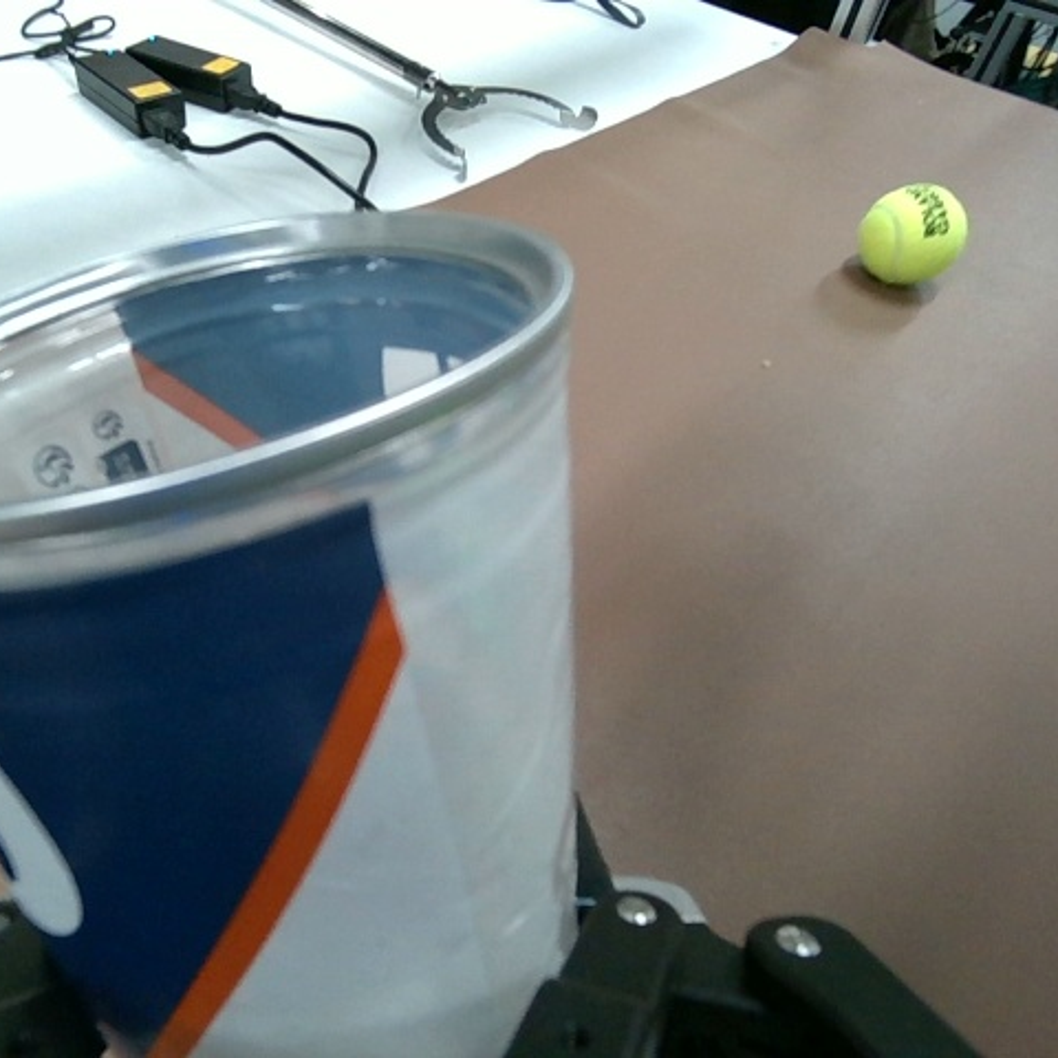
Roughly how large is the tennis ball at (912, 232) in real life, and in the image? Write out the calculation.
Actual size ≈ 6.8 cm
Opposite edges: (912, 184), (912, 283)
Size in pixels = 283 - 184 = 99 px
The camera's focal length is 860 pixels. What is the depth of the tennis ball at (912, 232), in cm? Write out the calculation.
Depth = focal length × actual size / size in pixels = 860 × 6.8 / 99 = 59.1 cm
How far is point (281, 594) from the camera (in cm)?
7.3
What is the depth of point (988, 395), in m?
0.545
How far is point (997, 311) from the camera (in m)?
0.615
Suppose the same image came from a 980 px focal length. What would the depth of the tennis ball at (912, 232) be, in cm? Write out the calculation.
Depth = focal length × actual size / size in pixels = 980 × 6.8 / 99 = 67.3 cm
